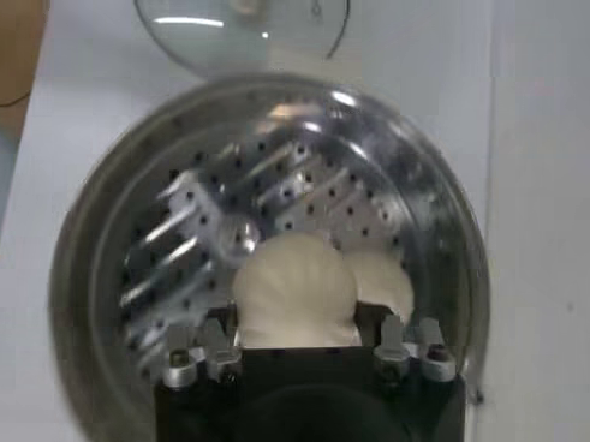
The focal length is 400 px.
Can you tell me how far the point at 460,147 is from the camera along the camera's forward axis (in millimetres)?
562

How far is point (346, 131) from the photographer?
310mm

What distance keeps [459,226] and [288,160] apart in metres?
0.146

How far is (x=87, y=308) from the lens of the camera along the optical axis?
0.274 metres

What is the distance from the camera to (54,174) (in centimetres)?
43.8

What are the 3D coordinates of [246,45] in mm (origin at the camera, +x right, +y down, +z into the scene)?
(-61, -223, 505)

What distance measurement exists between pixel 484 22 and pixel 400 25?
0.442 feet

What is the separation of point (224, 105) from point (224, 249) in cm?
11.4

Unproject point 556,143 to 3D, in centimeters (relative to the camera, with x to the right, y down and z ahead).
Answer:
(30.2, -8.9, 46.1)

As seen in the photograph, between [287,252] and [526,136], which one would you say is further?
[526,136]

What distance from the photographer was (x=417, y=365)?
160 mm

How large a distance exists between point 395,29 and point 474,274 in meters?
0.406

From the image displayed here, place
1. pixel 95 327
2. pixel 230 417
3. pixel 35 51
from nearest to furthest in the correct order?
1. pixel 230 417
2. pixel 95 327
3. pixel 35 51

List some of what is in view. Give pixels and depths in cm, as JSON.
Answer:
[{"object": "bun", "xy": [293, 287], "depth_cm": 22.0}]

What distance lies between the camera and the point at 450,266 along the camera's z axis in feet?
1.033

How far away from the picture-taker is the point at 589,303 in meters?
0.390

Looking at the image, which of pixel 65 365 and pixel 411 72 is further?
pixel 411 72

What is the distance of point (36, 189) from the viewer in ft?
1.419
